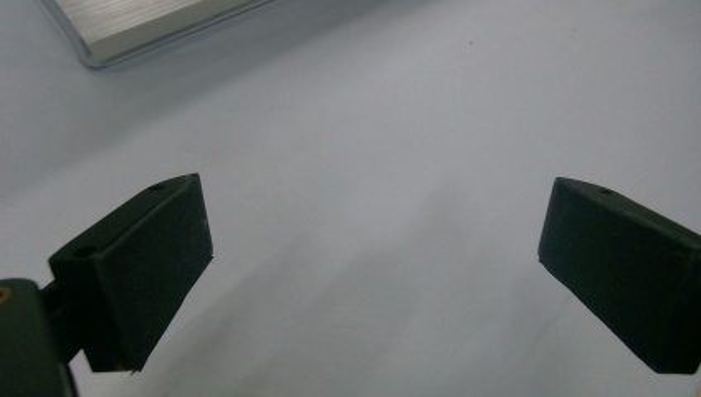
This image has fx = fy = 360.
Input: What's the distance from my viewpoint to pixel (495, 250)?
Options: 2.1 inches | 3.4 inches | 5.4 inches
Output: 5.4 inches
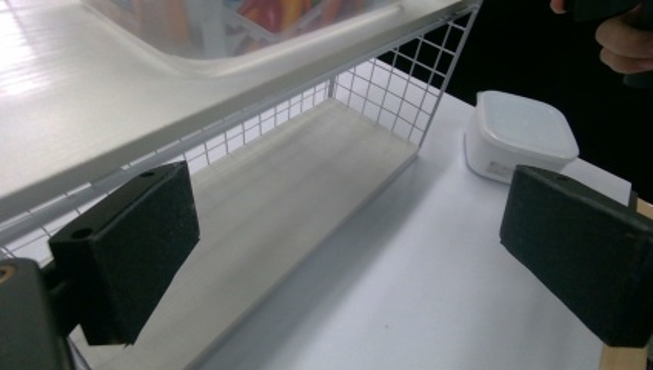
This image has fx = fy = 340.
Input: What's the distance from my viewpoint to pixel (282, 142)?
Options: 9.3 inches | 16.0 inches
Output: 16.0 inches
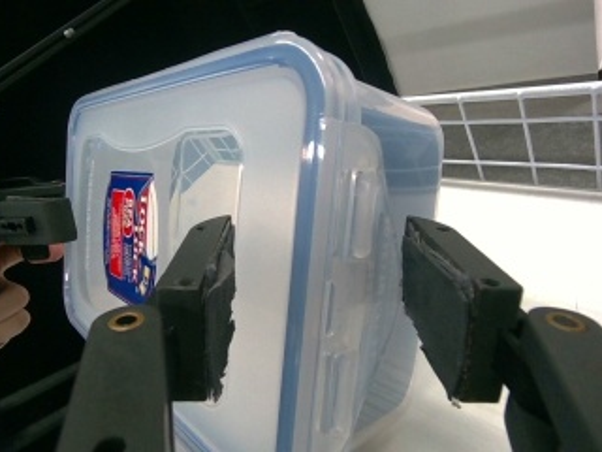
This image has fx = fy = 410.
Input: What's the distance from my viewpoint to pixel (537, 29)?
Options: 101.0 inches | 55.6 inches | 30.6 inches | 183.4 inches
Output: 55.6 inches
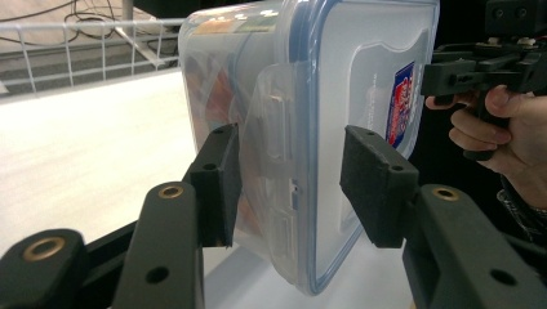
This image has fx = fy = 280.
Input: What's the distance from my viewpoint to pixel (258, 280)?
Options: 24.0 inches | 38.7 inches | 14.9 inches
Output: 14.9 inches
